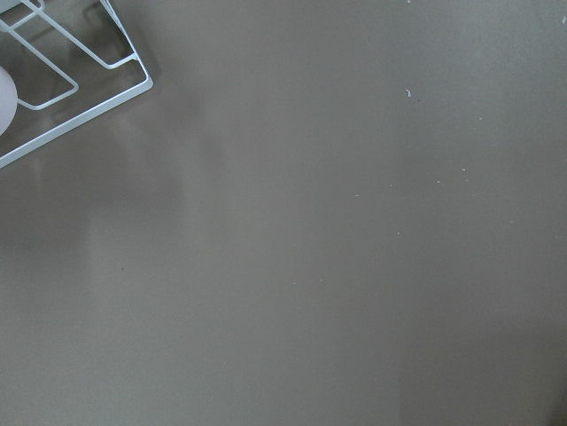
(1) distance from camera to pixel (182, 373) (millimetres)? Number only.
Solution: 351
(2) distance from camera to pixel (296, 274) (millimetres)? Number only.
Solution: 359
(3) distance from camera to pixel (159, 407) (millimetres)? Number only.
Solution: 349
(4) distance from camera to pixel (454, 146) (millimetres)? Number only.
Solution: 371
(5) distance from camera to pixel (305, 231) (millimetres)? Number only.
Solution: 362
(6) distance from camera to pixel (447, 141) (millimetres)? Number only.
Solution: 371
